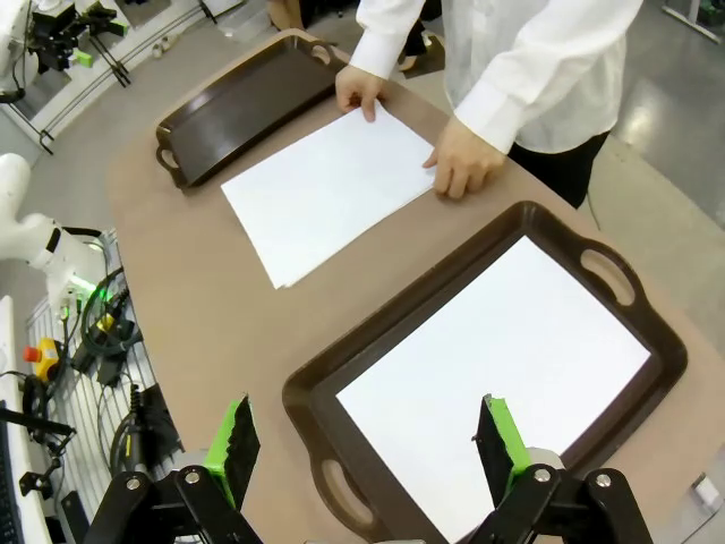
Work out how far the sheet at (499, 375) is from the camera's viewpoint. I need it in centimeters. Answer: 41.6
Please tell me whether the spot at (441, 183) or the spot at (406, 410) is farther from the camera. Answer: spot at (441, 183)
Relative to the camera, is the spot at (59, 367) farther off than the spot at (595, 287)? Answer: yes
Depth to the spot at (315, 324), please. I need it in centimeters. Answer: 51.2
